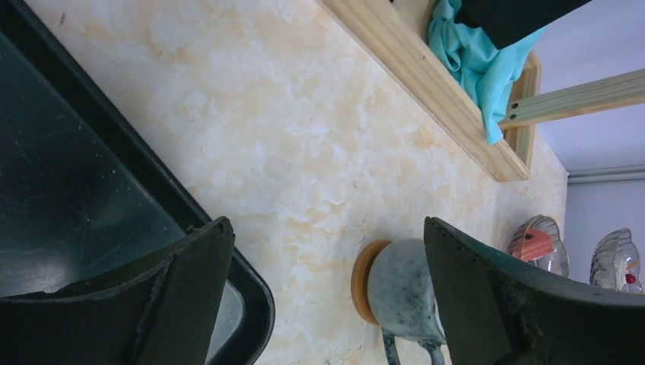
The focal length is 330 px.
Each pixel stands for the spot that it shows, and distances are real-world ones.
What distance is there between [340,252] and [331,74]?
0.182 metres

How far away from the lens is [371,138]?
0.369m

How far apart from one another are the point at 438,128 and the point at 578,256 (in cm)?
59.1

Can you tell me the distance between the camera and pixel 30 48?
0.607 feet

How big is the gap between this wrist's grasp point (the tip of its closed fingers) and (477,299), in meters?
0.070

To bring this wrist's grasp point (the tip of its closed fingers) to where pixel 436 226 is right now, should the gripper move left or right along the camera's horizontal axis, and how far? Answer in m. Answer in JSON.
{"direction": "right", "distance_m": 0.044}

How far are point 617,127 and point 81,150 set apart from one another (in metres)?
0.880

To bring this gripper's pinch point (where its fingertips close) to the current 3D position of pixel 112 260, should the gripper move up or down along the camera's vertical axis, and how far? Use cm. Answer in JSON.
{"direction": "down", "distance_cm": 3.1}

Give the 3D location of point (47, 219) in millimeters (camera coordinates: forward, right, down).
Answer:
(190, -164, 22)

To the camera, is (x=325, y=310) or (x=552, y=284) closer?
(x=552, y=284)

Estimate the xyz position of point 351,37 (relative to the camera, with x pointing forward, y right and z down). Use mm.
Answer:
(363, 26, -160)

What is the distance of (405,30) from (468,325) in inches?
12.23

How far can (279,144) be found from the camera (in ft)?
0.966

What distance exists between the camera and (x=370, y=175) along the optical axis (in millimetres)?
364

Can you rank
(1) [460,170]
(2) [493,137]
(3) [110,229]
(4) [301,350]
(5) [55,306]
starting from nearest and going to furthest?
(5) [55,306], (3) [110,229], (4) [301,350], (2) [493,137], (1) [460,170]

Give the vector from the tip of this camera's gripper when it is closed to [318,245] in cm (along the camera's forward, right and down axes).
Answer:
(16.2, -0.9, 4.0)

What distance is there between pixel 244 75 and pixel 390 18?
0.522ft

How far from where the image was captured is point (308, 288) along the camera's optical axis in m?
0.300

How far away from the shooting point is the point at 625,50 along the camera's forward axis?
53.1 centimetres

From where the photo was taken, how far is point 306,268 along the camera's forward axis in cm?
30.0

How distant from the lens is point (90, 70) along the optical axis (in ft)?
0.689

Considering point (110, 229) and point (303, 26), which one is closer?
point (110, 229)

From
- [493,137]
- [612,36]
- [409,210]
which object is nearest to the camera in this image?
[409,210]

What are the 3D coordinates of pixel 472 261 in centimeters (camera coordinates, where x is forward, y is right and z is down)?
(9.9, 4.4, 2.4)

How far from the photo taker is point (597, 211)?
0.783m

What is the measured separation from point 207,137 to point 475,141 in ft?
1.207
